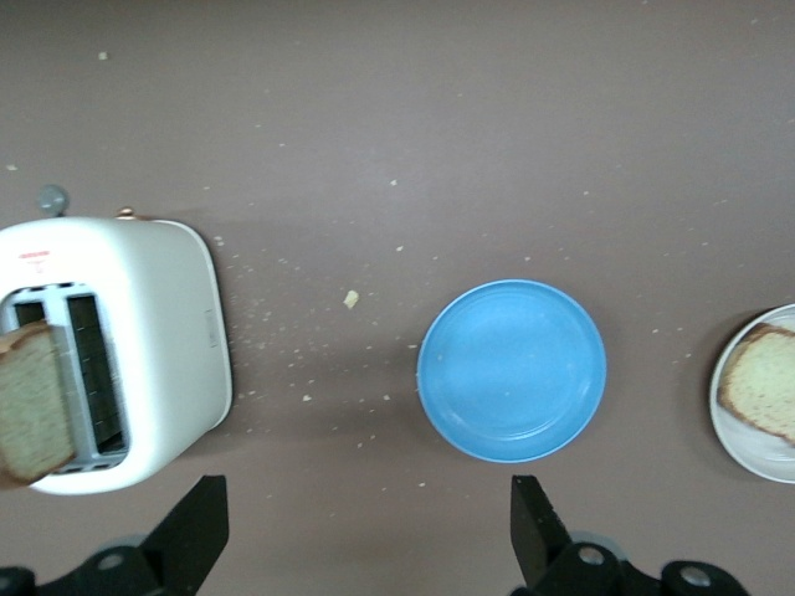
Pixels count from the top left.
<question>If a wipe transition reveals the image starting from the left edge, is the gripper revealed before or after the toaster?</question>
<answer>after</answer>
<question>If the toaster is the target, is a rightward correction in the camera view the wrong move?</question>
<answer>yes</answer>
